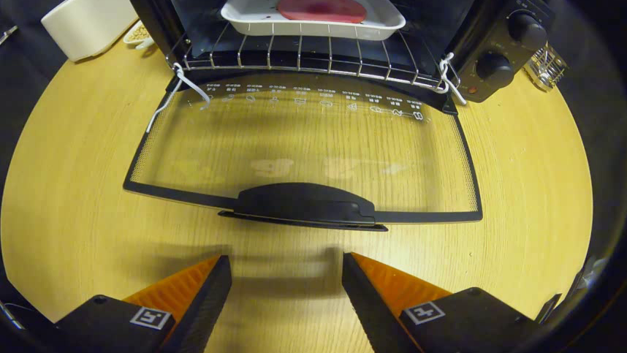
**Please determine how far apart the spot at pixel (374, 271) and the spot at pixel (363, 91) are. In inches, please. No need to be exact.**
7 inches

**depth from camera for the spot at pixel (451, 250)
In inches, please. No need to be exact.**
7 inches

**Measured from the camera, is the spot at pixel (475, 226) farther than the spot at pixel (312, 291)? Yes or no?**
yes

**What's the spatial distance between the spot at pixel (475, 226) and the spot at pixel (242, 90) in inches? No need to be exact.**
11 inches

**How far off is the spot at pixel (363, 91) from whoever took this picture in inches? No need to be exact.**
9 inches

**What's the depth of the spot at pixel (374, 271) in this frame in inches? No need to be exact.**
5 inches

